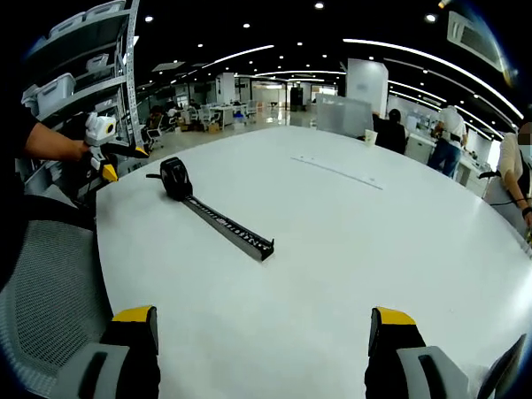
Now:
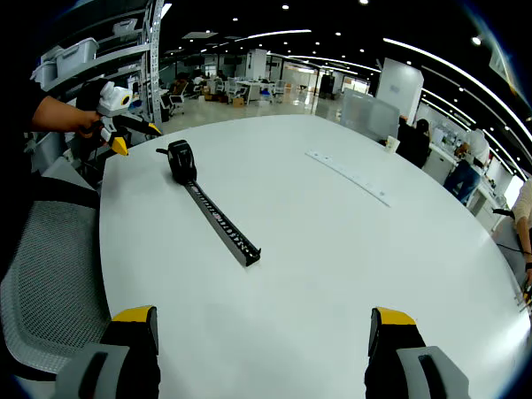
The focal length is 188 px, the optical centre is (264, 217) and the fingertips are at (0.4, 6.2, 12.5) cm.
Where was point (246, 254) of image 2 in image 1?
[260, 248]
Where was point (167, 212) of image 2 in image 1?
[167, 226]
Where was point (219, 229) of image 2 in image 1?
[225, 232]
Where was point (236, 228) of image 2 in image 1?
[244, 228]
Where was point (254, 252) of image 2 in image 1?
[267, 245]
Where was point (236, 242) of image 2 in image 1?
[247, 240]
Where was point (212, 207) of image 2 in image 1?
[215, 214]
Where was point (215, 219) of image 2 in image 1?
[220, 224]
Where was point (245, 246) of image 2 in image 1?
[257, 241]
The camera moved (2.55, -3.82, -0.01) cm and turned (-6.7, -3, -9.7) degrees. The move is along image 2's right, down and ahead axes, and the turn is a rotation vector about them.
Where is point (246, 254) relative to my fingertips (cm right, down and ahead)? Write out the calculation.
Same point in image 1: (260, 248)
Lens distortion: small
Corrected for the turn = (260, 248) rotated by (6.7, 3, 9.7) degrees = (267, 226)
Shift in y = 226 - 254 = -28 px
Pixels from centre = 226 - 217 = 9 px
Depth = (focal length × move down - pixels from centre × move ahead) / shift = (188 × (-3.82) - 9 × (-0.01)) / (-28) = (-718.16 - (-0.09)) / (-28) = -718.07 / (-28) = 25.6 cm
Right of the camera = (x - centre x) × depth / focal length = (246 - 264) × 25.6 / 188 = -2.5 cm
Down from the camera = (y - centre y) × depth / focal length = (254 - 217) × 25.6 / 188 = 5.0 cm
From the fingertips = (right, down, depth) - fingertips = (-2.5, 5.0, 25.6) - (0.4, 6.2, 12.5) = (-2.9, -1.2, 13.1) cm
If I closed now, would that point be between the fingertips? no
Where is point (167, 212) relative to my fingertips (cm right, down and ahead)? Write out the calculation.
Same point in image 1: (167, 226)
Lens distortion: small
Corrected for the turn = (167, 226) rotated by (6.7, 3, 9.7) degrees = (180, 189)
Shift in y = 189 - 212 = -23 px
Pixels from centre = 189 - 217 = -28 px
Depth = (focal length × move down - pixels from centre × move ahead) / shift = (188 × (-3.82) - (-28) × (-0.01)) / (-23) = (-718.16 - 0.28) / (-23) = -718.44 / (-23) = 31.2 cm
Right of the camera ≈ -17.8 cm
Down from the camera ≈ -0.8 cm
From the fingertips = (right, down, depth) - fingertips = (-17.8, -0.8, 31.2) - (0.4, 6.2, 12.5) = (-18.2, -7.0, 18.7) cm
If I closed now, would that point be between the fingertips? no
